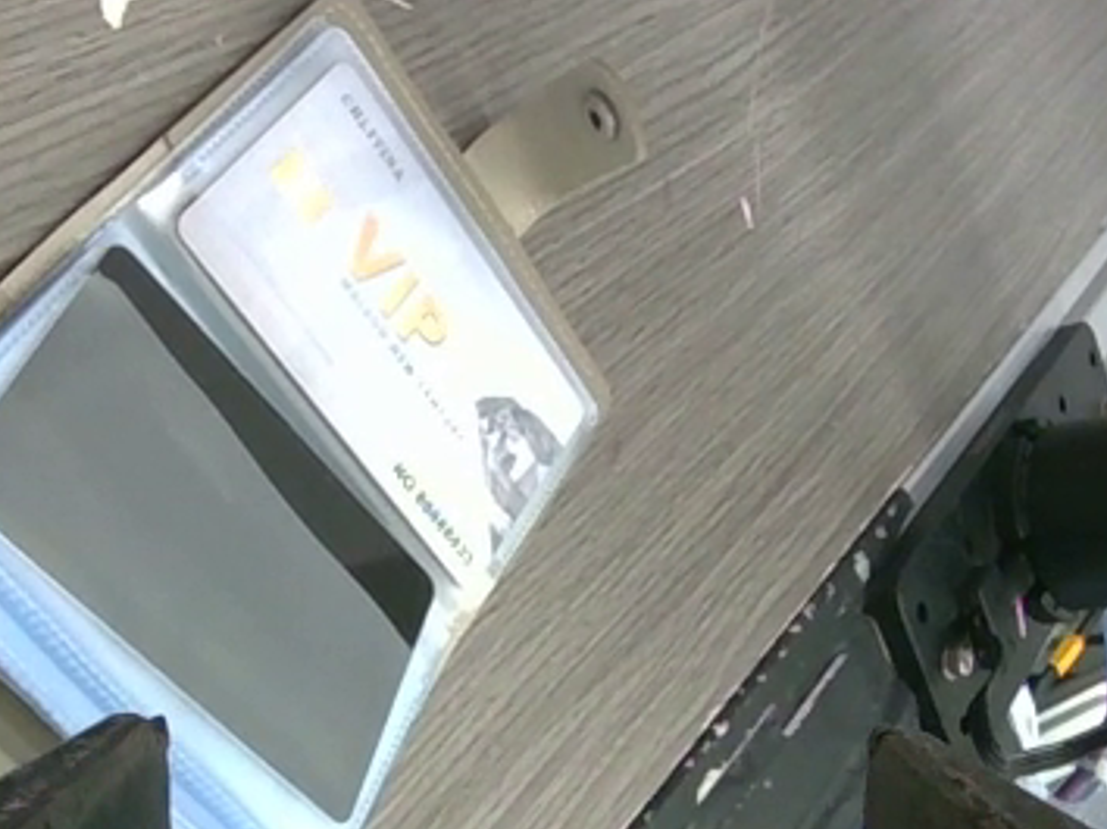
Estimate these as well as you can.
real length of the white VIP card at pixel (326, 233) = 9 cm.
